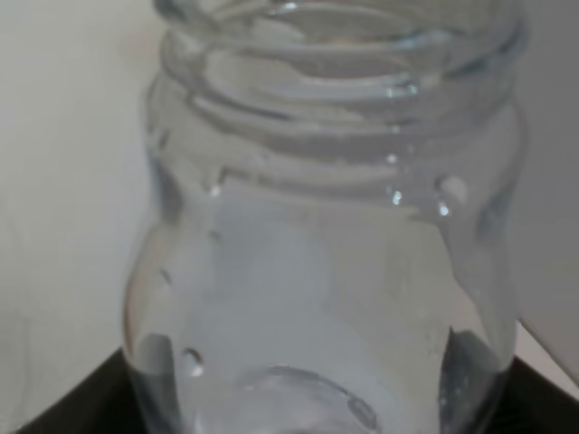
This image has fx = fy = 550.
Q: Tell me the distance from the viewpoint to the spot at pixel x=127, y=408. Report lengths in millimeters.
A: 109mm from the camera.
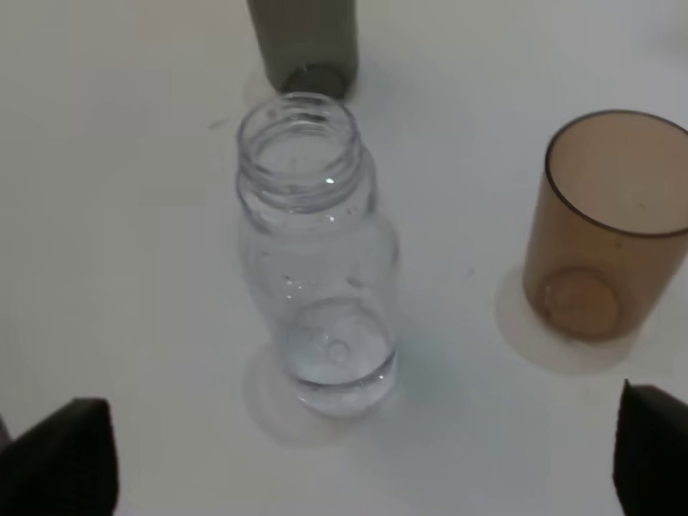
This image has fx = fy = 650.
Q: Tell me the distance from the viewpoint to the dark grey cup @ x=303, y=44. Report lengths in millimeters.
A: 406mm from the camera.
